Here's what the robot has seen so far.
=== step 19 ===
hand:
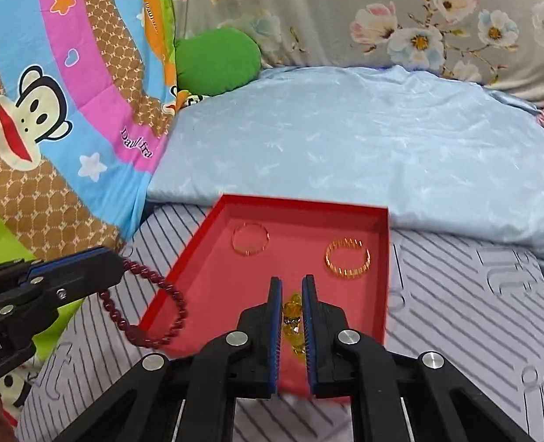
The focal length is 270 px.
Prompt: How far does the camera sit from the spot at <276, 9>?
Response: About 31.2 in

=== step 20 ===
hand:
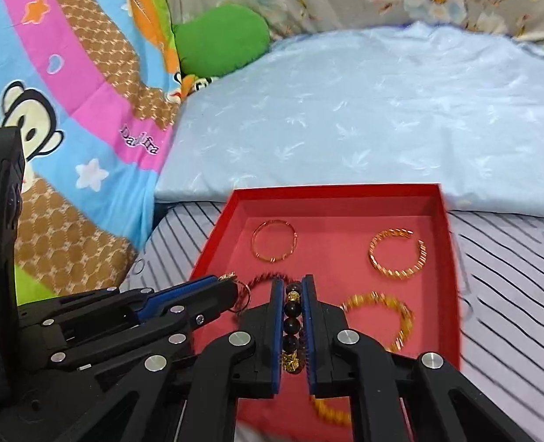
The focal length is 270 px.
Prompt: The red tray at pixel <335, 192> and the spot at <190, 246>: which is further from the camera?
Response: The spot at <190, 246>

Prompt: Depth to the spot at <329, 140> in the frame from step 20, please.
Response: About 14.3 in

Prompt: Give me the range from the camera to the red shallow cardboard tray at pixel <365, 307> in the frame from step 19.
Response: About 11.0 in

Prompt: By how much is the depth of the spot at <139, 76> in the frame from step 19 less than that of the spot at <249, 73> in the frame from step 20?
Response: 5.7 in

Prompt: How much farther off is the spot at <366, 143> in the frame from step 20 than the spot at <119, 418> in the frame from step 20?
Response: About 11.5 in

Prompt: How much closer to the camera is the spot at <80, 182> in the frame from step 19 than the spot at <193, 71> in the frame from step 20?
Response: 13.7 in

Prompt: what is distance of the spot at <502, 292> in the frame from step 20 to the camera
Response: About 7.2 in

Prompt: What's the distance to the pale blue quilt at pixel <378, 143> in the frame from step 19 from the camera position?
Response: About 18.9 in

